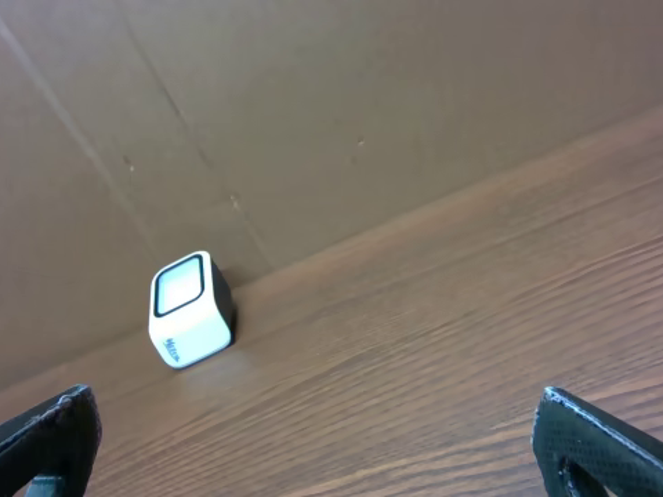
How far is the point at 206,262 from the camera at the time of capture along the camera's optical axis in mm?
577

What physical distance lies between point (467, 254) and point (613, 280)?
14.6 cm

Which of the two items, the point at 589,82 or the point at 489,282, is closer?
the point at 489,282

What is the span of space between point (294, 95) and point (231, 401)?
37.7cm

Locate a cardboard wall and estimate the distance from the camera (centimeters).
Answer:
(290, 112), 58.4 centimeters

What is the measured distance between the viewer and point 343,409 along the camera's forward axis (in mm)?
369

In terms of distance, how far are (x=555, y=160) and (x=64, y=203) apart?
2.225ft

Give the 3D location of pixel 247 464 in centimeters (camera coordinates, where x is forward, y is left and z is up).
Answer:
(36.2, 6.8, -17.6)

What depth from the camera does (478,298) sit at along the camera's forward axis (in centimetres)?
41.4

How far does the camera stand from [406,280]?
491mm

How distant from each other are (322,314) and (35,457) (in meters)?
0.443

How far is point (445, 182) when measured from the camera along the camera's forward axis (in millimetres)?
626

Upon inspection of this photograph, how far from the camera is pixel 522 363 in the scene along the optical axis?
1.081 feet

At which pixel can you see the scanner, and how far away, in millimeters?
(191, 309), 527 millimeters

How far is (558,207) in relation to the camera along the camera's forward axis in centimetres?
48.4

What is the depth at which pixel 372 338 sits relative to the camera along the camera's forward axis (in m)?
0.432

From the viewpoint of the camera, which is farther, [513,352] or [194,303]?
[194,303]

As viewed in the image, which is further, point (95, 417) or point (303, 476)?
point (303, 476)

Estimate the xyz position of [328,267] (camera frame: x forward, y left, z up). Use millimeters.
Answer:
(606, 5, -25)
